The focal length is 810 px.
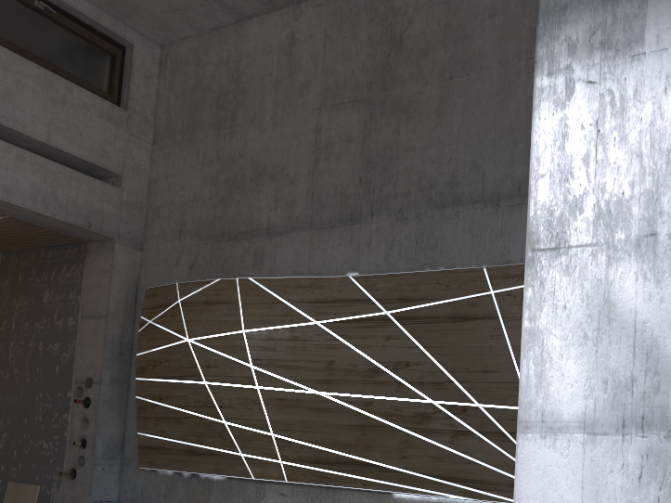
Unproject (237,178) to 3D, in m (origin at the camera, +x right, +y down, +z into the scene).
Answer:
(-0.81, -0.59, 6.84)

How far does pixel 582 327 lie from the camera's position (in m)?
1.56

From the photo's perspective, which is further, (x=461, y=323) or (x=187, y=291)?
(x=187, y=291)

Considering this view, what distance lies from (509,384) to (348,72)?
9.01 ft

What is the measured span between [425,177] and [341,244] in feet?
2.57

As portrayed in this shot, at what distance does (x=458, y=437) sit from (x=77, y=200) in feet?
12.0

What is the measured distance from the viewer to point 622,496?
1.44 metres

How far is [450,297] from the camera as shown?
5.48 meters

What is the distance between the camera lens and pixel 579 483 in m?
1.48

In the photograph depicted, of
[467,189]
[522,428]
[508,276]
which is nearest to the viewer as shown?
[522,428]

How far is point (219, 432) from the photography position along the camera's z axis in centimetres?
605

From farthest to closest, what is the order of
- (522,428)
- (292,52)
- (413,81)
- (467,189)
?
1. (292,52)
2. (413,81)
3. (467,189)
4. (522,428)

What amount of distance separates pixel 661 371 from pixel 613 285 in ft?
0.60

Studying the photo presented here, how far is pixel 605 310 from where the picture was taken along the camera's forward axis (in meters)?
1.54

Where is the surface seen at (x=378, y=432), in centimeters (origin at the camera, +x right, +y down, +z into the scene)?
(29, 123, 546)

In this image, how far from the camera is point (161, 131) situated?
747cm

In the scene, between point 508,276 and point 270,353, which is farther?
point 270,353

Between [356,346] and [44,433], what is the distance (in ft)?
10.3

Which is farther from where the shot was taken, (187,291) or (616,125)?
(187,291)

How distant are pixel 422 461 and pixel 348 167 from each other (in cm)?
228

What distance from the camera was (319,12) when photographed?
22.2 ft

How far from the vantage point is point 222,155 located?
6993 millimetres

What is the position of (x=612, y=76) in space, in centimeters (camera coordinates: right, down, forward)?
(53, -33, 166)
